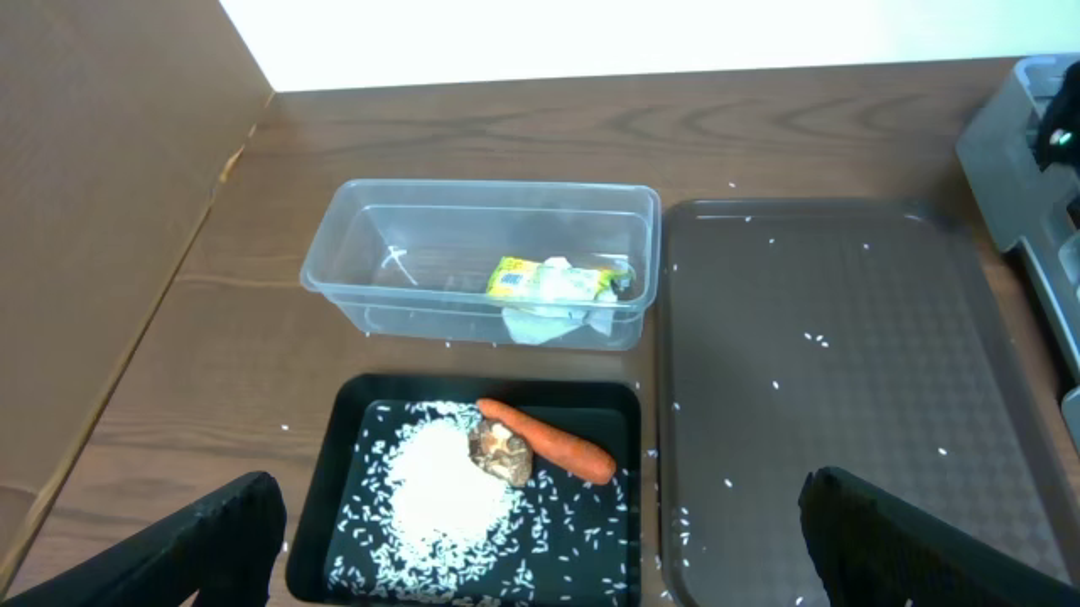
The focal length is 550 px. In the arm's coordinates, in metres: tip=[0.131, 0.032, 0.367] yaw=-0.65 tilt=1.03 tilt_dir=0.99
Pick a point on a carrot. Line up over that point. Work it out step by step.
Carrot: at (557, 445)
Spot straight below the gripper: below the picture
Error right in the picture ≈ -0.023 m
Error up in the picture ≈ 0.123 m
Picture right, in the arm's axes = (cos(yaw), sin(yaw)) = (cos(-0.65), sin(-0.65)) = (0.796, -0.605)
Picture up, in the arm's axes = (-sin(yaw), cos(yaw)) = (0.605, 0.796)
Move = error right · picture right + error up · picture up = -0.023 · (0.796, -0.605) + 0.123 · (0.605, 0.796) = (0.056, 0.112) m
Target = tip + move = (0.131, 0.032) + (0.056, 0.112) = (0.187, 0.144) m
Distance to move = √(0.056² + 0.112²) = 0.125 m
Lined up before moving (within 0.02 m)? 0.125 ≥ 0.02, so no
